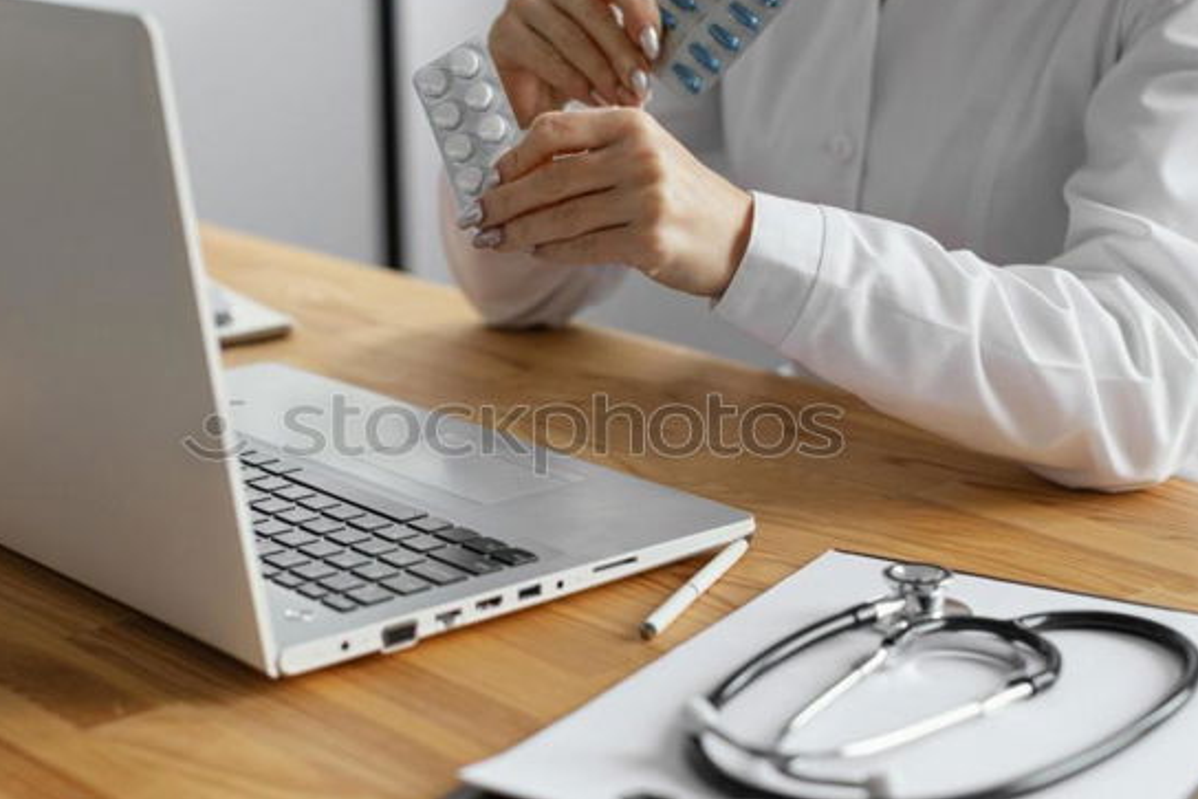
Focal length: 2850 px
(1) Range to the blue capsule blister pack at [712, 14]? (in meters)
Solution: 1.884 meters
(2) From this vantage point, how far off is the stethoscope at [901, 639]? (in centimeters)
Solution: 146.1 centimeters
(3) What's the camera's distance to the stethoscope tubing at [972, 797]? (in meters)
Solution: 1.303 meters
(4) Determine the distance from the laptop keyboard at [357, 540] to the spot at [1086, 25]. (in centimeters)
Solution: 70.1 centimeters
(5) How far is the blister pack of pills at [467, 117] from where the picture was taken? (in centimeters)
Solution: 181.3 centimeters
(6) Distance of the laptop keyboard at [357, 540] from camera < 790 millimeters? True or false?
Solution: false
